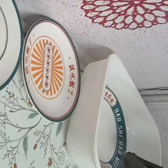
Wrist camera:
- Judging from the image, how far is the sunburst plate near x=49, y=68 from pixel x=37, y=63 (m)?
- 0.035 m
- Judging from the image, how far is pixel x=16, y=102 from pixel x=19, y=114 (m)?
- 0.019 m
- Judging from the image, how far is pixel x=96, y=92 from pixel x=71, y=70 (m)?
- 0.069 m
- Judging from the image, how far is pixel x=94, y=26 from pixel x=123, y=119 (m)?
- 0.289 m
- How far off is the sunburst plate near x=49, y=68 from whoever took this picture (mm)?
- 407 mm
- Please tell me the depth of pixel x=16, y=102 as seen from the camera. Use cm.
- 33.3 cm
